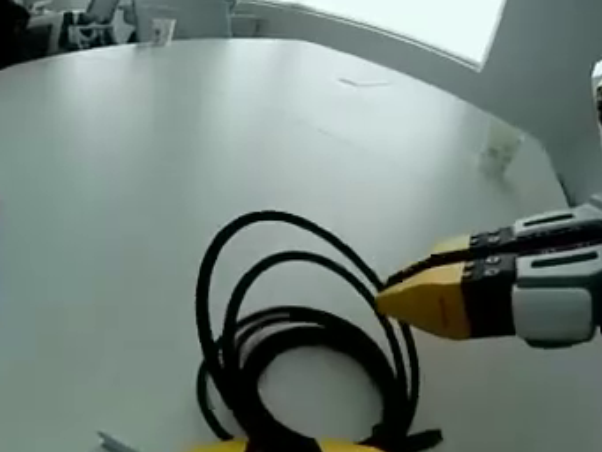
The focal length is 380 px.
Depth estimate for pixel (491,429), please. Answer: 17.6 centimetres
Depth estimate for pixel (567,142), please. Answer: 159.8 centimetres
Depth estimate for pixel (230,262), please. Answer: 25.2 centimetres
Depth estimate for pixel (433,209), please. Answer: 38.4 centimetres
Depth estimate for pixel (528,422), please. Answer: 18.2 centimetres
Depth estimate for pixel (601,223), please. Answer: 13.0 centimetres
